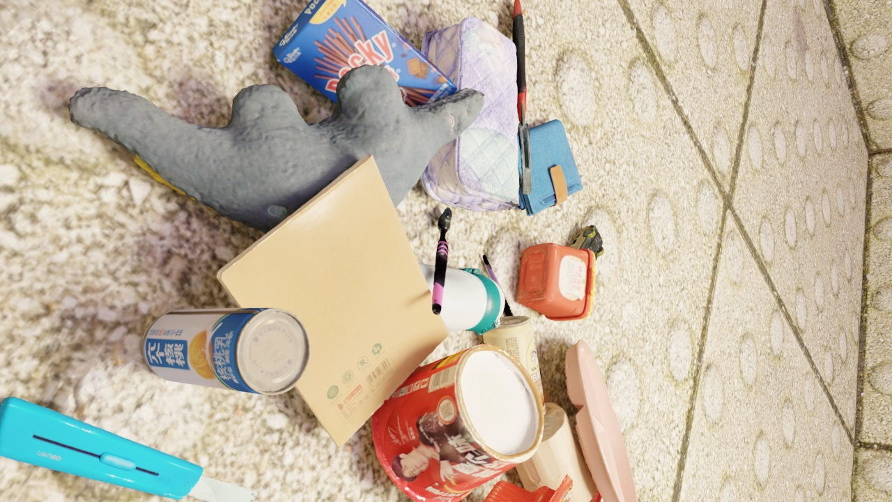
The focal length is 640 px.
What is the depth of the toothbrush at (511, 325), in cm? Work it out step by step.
Opposite edges: (483, 255), (539, 387)
Physical size across the view: about 17.4 cm
Size in pixels = sqrt((539 - 483)^2 + (387 - 255)^2) = 143 px
Distance from the camera = focal length * physical size / size in pixels = 640 * 17.4 / 143 = 77.9 cm
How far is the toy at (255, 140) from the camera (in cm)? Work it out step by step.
Opposite edges: (74, 121), (481, 92)
Physical size across the view: about 33.7 cm
Size in pixels = sqrt((481 - 74)^2 + (121 - 92)^2) = 408 px
Distance from the camera = focal length * physical size / size in pixels = 640 * 33.7 / 408 = 52.9 cm
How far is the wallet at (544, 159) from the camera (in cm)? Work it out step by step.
Opposite edges: (550, 120), (550, 206)
Physical size across the view: about 11.2 cm
Size in pixels = 206 - 120 = 86 px
Distance from the camera = focal length * physical size / size in pixels = 640 * 11.2 / 86 = 83.3 cm
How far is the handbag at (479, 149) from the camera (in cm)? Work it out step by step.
Opposite edges: (469, 17), (475, 211)
Physical size across the view: about 21.3 cm
Size in pixels = sqrt((475 - 469)^2 + (211 - 17)^2) = 194 px
Distance from the camera = focal length * physical size / size in pixels = 640 * 21.3 / 194 = 70.3 cm
